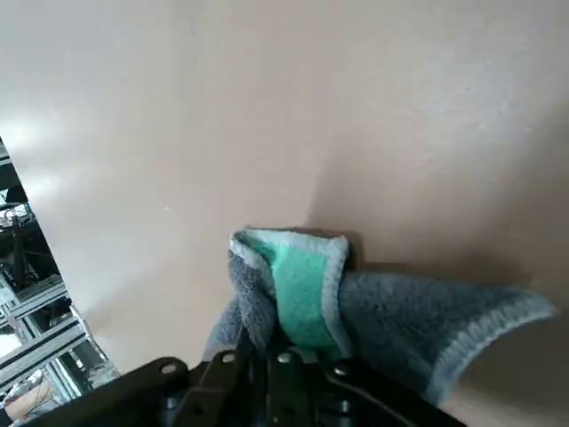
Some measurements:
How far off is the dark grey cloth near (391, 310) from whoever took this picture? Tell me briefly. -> I'd say 106 mm.
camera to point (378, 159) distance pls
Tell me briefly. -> Its depth is about 97 mm.
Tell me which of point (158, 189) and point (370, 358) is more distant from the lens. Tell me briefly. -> That's point (158, 189).
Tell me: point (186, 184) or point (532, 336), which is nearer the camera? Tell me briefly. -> Point (532, 336) is in front.
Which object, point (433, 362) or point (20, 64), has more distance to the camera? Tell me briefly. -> Point (20, 64) is further.
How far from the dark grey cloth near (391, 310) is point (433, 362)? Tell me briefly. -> It comes to 18 mm.
